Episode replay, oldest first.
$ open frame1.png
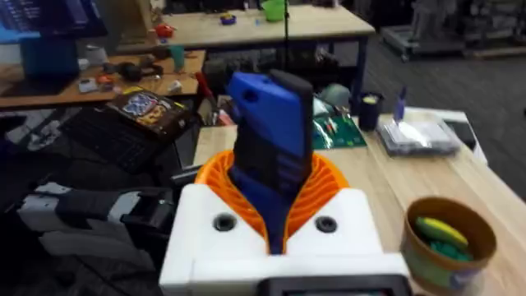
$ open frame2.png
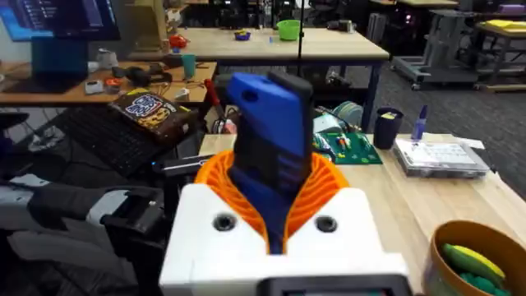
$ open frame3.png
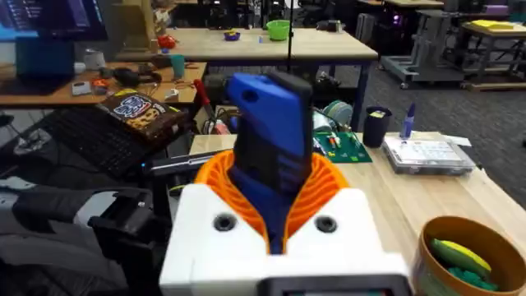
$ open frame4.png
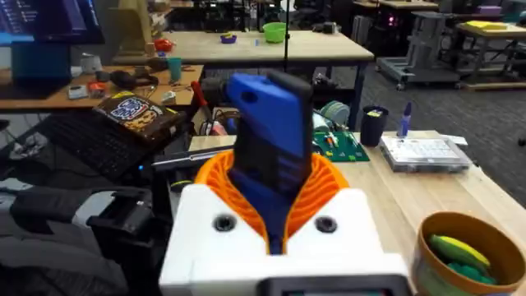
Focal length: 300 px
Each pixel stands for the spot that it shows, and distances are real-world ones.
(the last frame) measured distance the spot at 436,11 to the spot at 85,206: 4.3 metres.
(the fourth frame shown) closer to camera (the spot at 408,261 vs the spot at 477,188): The spot at 408,261.
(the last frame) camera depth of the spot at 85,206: 0.4 metres.
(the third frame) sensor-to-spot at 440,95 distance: 3.3 metres.
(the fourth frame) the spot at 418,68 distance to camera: 3.7 metres.
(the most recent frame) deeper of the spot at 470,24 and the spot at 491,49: The spot at 491,49.
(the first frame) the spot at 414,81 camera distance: 3.0 metres.
